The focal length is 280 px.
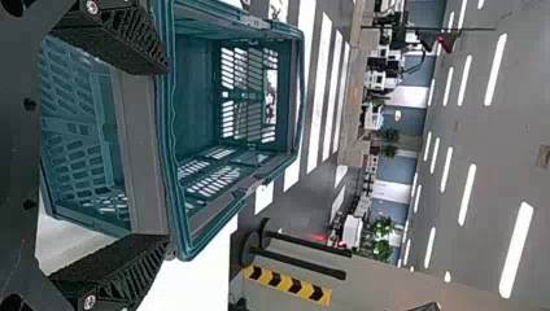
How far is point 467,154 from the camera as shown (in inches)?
233.72

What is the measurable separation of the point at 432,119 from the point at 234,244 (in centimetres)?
1119.4

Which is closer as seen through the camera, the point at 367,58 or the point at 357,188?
the point at 367,58

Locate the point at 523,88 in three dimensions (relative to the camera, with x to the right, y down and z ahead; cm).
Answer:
(345.1, -91.3, 387.7)

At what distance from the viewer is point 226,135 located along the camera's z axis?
19.83 inches

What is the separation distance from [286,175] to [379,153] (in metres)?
11.870

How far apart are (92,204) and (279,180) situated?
9.461 feet

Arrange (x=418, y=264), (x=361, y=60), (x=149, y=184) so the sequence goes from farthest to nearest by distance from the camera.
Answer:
1. (x=418, y=264)
2. (x=361, y=60)
3. (x=149, y=184)

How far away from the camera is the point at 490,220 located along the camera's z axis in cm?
423.5

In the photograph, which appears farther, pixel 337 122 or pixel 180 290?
pixel 337 122

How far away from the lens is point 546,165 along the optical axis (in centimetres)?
301.6

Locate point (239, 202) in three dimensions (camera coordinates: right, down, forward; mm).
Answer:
(-39, 53, 306)

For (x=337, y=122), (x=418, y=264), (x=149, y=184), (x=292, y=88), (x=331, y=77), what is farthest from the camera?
(x=418, y=264)

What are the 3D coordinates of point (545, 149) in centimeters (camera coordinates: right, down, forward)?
(297.7, -5.0, 307.5)

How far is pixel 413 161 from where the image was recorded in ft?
44.518

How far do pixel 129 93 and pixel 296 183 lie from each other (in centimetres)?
361.1

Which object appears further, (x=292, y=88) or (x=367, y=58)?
(x=367, y=58)

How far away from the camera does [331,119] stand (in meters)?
5.190

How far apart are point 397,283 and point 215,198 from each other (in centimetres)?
280.4

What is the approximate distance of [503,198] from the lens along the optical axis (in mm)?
3936

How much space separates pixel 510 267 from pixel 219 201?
445.0 centimetres

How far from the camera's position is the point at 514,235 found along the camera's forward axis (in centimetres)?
342.7

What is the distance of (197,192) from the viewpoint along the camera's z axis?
323 mm
